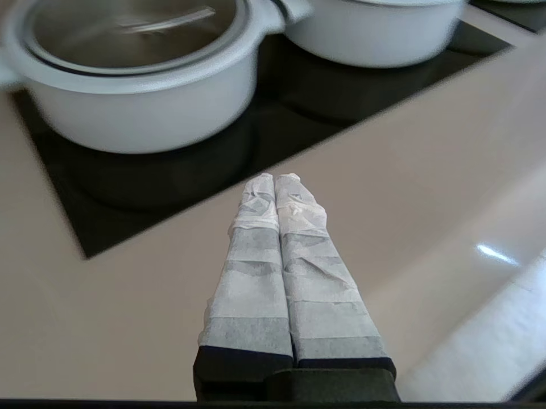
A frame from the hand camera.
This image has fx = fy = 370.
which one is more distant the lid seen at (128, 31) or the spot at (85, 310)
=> lid seen at (128, 31)
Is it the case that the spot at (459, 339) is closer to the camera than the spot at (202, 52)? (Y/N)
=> Y.
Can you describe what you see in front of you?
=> I see a pale, shiny countertop with a black cooktop set into it and light-coloured pots standing on top. My two gripper fingers, wrapped in whitish tape, point toward the cooktop from the bottom of the view. They are closed together, and a bright reflection shows on the right side.
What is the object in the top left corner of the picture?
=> It is a light grey cooking pot with a see-through lid.
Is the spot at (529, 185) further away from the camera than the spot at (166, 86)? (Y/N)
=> Y.
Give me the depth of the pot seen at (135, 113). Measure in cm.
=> 41.5
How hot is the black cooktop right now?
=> I can't tell its temperature from the photo.
